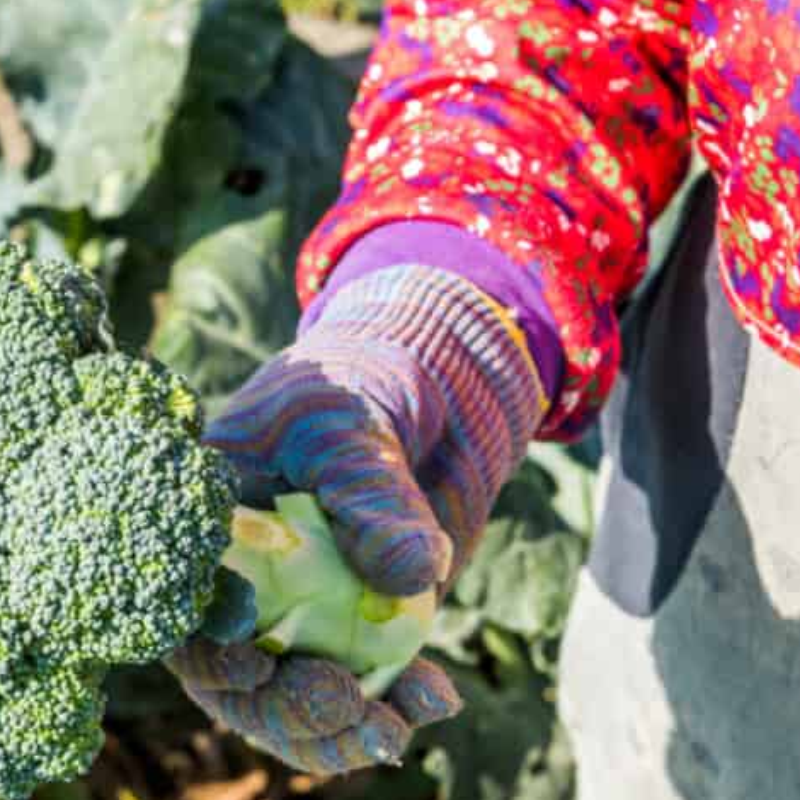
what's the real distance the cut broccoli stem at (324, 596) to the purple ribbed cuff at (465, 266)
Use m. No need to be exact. About 0.13 metres.
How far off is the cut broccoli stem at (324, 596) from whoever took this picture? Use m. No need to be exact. About 0.71 metres.
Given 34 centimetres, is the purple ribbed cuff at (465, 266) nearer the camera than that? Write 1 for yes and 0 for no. 0
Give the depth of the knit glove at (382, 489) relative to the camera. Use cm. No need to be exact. About 72 centimetres.
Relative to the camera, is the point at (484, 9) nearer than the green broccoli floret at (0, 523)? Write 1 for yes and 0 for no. 0
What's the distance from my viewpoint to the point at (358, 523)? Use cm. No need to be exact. About 71 centimetres.
